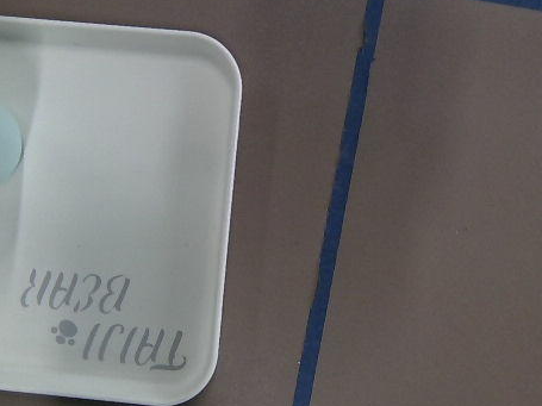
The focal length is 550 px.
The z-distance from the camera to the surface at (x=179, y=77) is 33.6 centimeters.
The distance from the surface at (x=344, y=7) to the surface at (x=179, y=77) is 11.0 centimeters.
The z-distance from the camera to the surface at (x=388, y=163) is 34.1 centimeters.
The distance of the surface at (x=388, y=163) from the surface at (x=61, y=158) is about 20.2 centimeters.
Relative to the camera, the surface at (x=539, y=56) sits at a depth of 34.3 centimeters.
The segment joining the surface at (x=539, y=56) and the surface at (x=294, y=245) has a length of 18.8 centimeters.
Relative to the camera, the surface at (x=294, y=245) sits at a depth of 34.0 centimeters.
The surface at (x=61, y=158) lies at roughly 33.5 centimeters from the camera.
